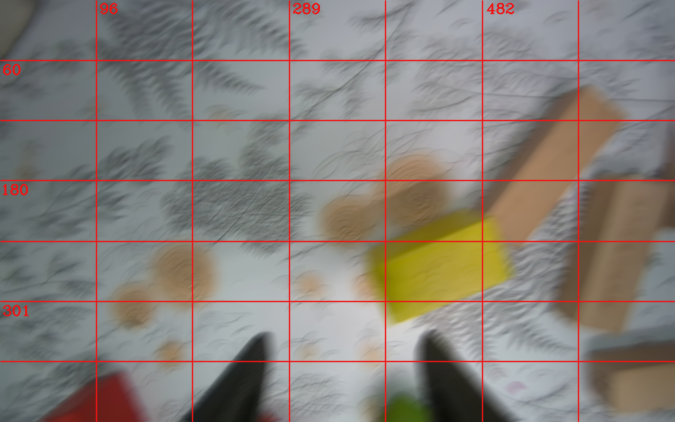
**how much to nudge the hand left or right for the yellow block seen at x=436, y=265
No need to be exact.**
44 millimeters to the right.

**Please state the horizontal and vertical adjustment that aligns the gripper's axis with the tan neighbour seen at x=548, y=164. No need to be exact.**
101 millimeters to the right; 54 millimeters up.

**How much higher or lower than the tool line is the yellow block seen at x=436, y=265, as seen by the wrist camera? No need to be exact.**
17 millimeters up.

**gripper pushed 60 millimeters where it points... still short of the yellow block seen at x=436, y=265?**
No.

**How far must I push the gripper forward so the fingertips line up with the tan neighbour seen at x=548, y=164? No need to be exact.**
51 millimeters.

